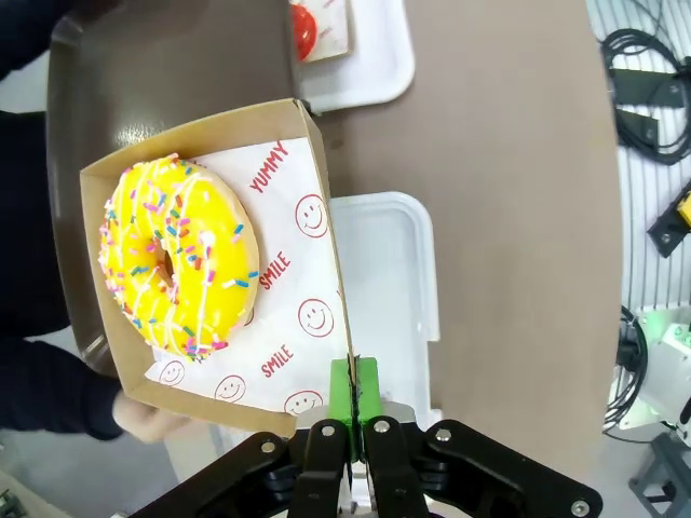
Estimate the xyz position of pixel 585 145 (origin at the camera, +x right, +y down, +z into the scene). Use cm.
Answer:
(29.4, -14.5, 39.6)

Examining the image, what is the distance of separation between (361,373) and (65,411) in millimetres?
389

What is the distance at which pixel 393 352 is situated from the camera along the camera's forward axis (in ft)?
1.608

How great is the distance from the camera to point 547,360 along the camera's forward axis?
453 mm

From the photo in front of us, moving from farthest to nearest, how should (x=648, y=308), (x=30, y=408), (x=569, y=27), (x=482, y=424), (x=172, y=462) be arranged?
(x=172, y=462) > (x=648, y=308) > (x=482, y=424) > (x=569, y=27) > (x=30, y=408)

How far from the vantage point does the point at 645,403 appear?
1.766 feet

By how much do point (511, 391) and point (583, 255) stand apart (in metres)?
0.201

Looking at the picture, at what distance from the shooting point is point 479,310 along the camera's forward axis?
462 millimetres

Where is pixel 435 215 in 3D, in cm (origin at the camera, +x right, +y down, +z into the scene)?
(10.9, -5.9, 45.4)

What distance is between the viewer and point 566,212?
1.370 ft

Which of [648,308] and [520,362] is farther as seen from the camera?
[648,308]

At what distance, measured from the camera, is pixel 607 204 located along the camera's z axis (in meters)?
0.403

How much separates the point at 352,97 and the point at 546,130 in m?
0.236

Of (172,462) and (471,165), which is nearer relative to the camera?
(471,165)

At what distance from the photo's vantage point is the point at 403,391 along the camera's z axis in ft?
1.628

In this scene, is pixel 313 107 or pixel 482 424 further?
pixel 482 424

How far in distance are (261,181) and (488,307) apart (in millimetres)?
371

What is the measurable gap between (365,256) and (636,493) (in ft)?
6.322

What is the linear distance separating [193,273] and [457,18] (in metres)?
0.445

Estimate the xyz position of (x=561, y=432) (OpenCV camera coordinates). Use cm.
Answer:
(31.3, 24.1, 46.4)

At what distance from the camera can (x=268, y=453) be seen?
3.59 inches

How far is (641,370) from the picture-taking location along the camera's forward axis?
51.6 centimetres

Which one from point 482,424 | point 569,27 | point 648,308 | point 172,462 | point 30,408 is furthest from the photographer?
point 172,462
